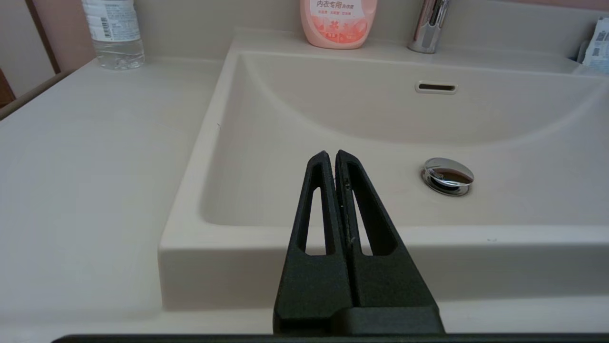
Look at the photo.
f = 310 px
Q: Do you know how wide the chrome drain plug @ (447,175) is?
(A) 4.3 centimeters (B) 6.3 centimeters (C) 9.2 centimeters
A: B
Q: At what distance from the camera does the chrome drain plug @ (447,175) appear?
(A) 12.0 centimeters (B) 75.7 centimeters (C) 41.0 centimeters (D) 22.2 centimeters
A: C
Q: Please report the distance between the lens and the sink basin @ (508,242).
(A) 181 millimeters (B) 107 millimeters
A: A
